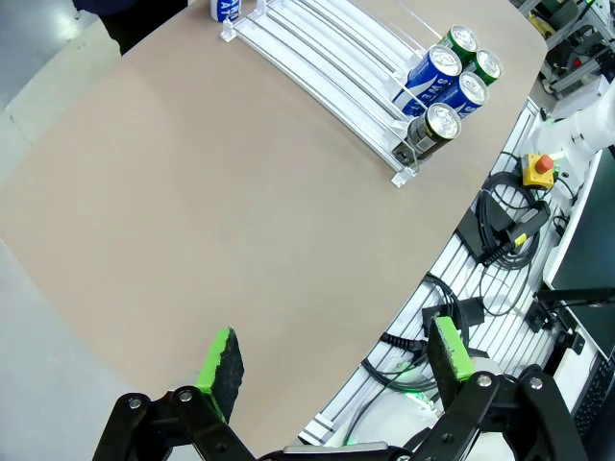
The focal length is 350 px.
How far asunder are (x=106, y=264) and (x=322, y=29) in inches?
19.88

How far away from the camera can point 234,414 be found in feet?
1.412

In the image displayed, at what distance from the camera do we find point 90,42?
1.280m

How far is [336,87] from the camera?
514 mm

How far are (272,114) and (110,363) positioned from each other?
42.7 centimetres

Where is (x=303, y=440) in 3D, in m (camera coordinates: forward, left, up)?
(0.593, 0.008, -0.397)

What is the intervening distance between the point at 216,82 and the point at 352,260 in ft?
1.100

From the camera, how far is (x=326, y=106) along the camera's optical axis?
0.509m

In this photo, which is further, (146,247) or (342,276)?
(342,276)

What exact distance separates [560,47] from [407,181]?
2.294m

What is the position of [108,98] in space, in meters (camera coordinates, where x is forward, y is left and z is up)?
(0.445, 0.305, 0.209)

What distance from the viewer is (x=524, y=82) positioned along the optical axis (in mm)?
628

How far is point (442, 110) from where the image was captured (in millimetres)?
409

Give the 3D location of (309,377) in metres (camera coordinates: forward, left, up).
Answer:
(0.458, -0.003, -0.199)

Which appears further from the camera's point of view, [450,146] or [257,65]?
[450,146]

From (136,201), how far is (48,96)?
1.374 metres

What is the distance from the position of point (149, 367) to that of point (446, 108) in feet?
1.721

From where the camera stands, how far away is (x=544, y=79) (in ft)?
6.264

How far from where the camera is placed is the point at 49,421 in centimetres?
102.9

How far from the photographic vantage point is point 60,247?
408 millimetres

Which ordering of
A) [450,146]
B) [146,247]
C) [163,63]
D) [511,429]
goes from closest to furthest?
1. [511,429]
2. [146,247]
3. [163,63]
4. [450,146]

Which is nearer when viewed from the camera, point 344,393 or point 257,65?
point 257,65

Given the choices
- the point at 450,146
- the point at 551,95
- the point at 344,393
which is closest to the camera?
the point at 450,146
